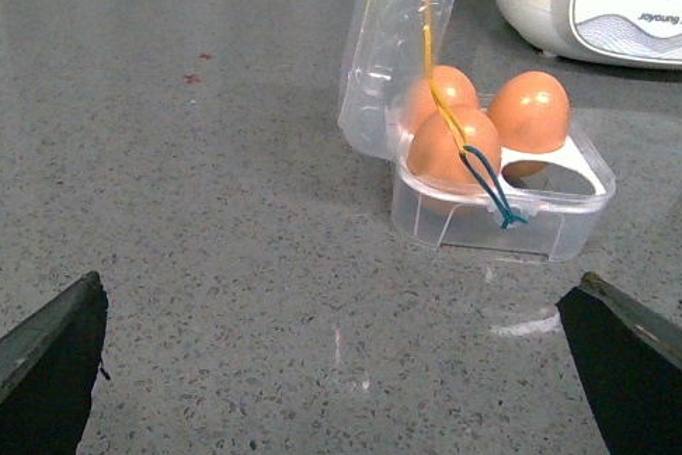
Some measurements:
The horizontal offset in the image from the tool tip to the egg at column 432, row 159 is 6 centimeters to the right.
The camera is separated from the egg at column 432, row 159 by 26 centimeters.
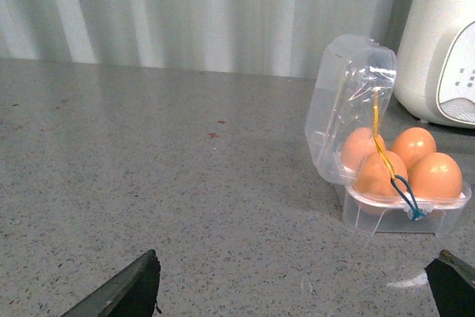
The horizontal offset in the image from the tool tip to the egg at column 434, row 175 is 12 centimeters to the right.
The camera is separated from the egg at column 434, row 175 by 25 centimeters.
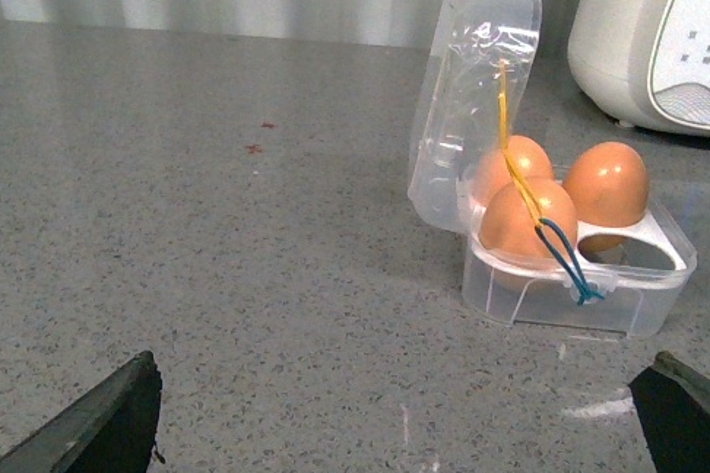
The horizontal offset in the image from the tool tip to the egg at column 529, row 158 is 8 centimeters to the right.
The camera is separated from the egg at column 529, row 158 by 29 centimeters.
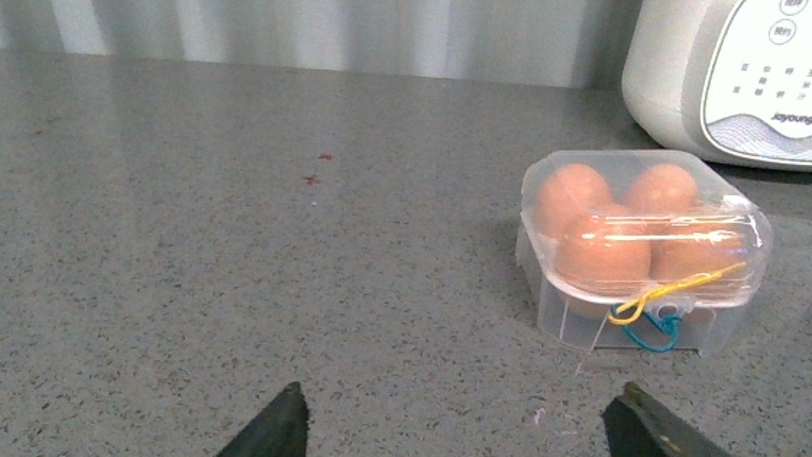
The horizontal offset in the image from the tool tip to the egg at column 575, row 190 is 8 centimeters to the right.
The camera is separated from the box at column 643, row 252 by 25 centimeters.
